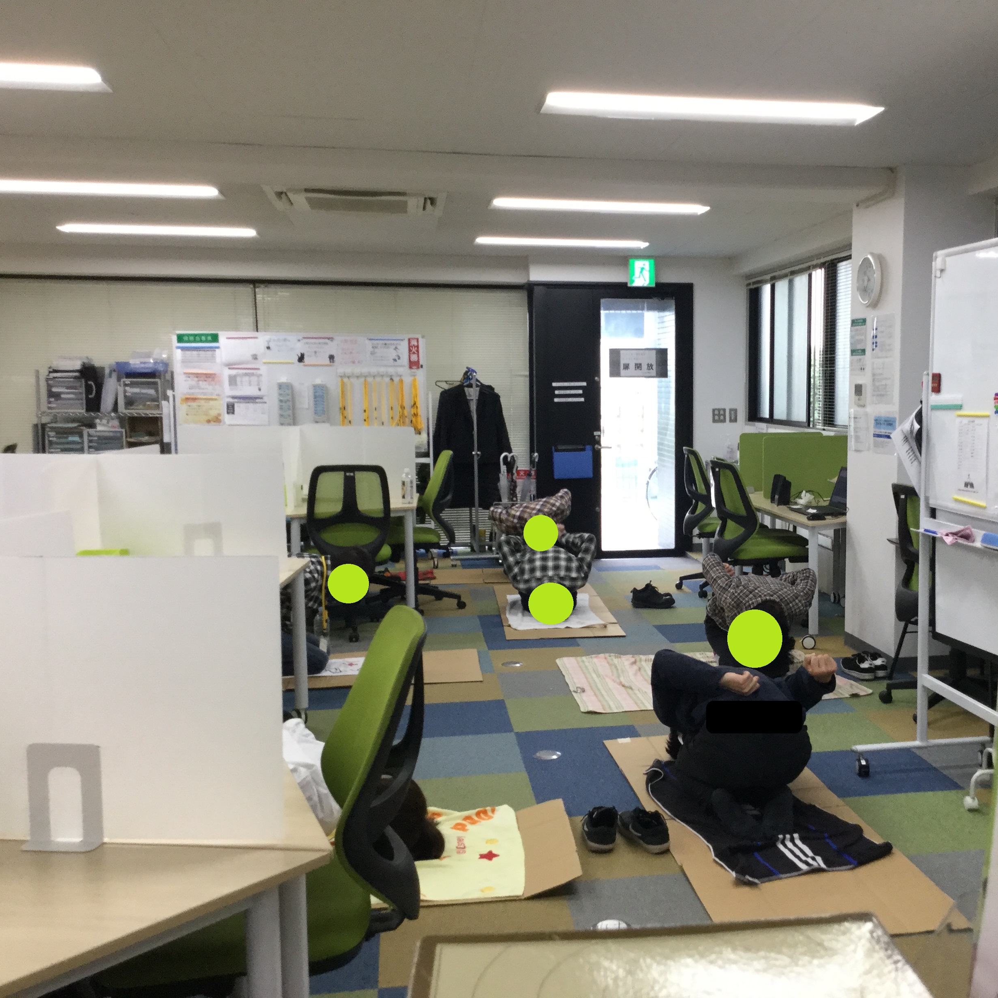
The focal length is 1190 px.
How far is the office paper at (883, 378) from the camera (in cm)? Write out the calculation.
Edges: (882, 358), (882, 405)
Physical size parallel to the image plane ≈ 23.4 cm
Size in pixels = 405 - 358 = 47 px
Distance from the camera = focal length * physical size / size in pixels = 1190 * 23.4 / 47 = 592.5 cm
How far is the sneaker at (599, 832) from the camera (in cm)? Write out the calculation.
Edges: (599, 806), (599, 852)
Physical size parallel to the image plane ≈ 14.8 cm
Size in pixels = 852 - 806 = 46 px
Distance from the camera = focal length * physical size / size in pixels = 1190 * 14.8 / 46 = 382.9 cm
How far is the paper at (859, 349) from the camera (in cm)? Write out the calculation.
Edges: (859, 317), (859, 375)
Physical size parallel to the image plane ≈ 30.4 cm
Size in pixels = 375 - 317 = 58 px
Distance from the camera = focal length * physical size / size in pixels = 1190 * 30.4 / 58 = 623.7 cm
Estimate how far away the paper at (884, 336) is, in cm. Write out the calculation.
Edges: (882, 314), (882, 358)
Physical size parallel to the image plane ≈ 21.8 cm
Size in pixels = 358 - 314 = 44 px
Distance from the camera = focal length * physical size / size in pixels = 1190 * 21.8 / 44 = 589.6 cm
